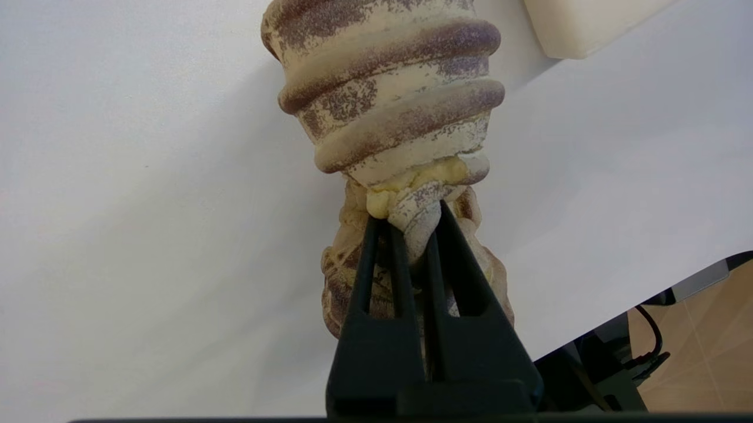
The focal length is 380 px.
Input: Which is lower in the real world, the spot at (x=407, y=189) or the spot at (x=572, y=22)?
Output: The spot at (x=572, y=22) is lower.
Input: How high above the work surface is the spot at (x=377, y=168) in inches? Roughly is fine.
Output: It's 3 inches up.
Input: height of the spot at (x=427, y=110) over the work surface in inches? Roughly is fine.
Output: Its height is 3 inches.
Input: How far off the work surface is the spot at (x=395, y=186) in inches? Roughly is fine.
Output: Its height is 3 inches.
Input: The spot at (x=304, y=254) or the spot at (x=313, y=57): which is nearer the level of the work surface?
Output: It's the spot at (x=304, y=254).
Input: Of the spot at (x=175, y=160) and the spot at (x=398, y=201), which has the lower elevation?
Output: The spot at (x=175, y=160) is lower.
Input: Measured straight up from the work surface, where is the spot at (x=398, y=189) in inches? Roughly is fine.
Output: Its height is 3 inches.
